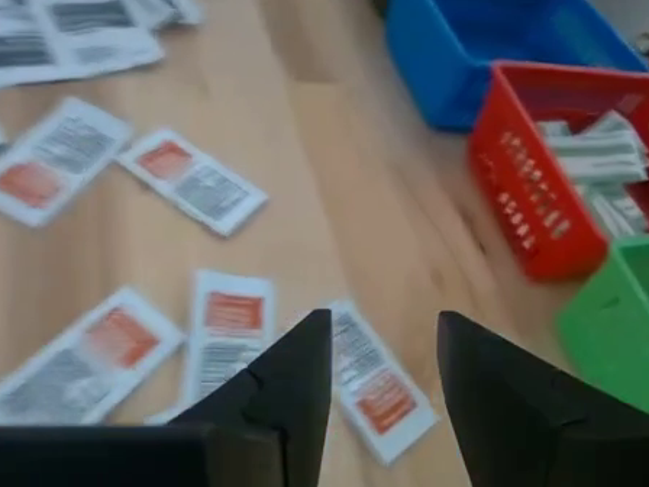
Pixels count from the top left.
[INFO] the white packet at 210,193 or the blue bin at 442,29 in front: white packet
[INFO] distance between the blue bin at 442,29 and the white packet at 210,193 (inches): 6
